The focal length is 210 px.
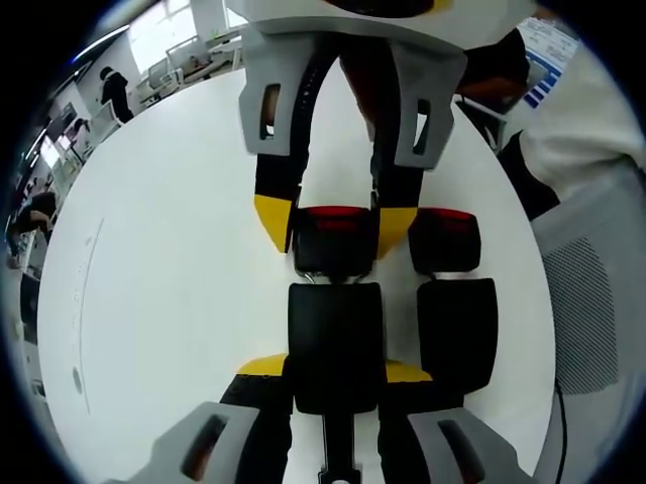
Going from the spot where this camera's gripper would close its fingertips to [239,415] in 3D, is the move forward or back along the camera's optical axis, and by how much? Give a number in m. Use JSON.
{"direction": "back", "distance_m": 0.063}

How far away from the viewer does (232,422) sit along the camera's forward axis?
0.05 meters

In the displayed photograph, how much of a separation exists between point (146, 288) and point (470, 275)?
27.1 cm

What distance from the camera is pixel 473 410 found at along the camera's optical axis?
103 mm

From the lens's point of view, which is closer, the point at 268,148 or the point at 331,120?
the point at 268,148

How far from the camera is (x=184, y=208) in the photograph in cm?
16.2

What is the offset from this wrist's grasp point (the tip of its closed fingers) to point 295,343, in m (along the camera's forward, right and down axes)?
(-0.014, -0.021, -0.015)

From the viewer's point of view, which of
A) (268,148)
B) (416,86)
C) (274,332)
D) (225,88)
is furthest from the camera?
(225,88)

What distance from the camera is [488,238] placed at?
15.7 cm

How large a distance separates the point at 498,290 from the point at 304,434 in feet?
0.61

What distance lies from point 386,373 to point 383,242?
7.5 cm

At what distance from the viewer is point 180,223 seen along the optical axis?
0.16 m

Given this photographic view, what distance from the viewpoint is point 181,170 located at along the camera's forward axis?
0.18m

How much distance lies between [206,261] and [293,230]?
0.08 meters

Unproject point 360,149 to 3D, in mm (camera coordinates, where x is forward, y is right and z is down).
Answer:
(188, 30, -105)

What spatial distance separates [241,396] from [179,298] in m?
0.11

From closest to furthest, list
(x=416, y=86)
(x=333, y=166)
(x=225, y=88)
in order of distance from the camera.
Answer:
(x=416, y=86)
(x=333, y=166)
(x=225, y=88)

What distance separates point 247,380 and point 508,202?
284mm

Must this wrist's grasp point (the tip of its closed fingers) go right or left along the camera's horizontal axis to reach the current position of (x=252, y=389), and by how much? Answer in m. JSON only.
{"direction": "left", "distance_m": 0.034}

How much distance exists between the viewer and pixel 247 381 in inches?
2.91

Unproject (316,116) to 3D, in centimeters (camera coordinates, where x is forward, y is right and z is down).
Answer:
(21.0, -1.5, -16.4)

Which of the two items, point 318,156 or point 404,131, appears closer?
point 404,131

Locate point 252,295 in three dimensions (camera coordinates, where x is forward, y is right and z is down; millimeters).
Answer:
(136, -52, 26)

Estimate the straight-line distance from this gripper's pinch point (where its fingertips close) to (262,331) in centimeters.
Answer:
4.9

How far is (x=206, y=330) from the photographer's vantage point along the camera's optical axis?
0.12 meters

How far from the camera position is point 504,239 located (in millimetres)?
157
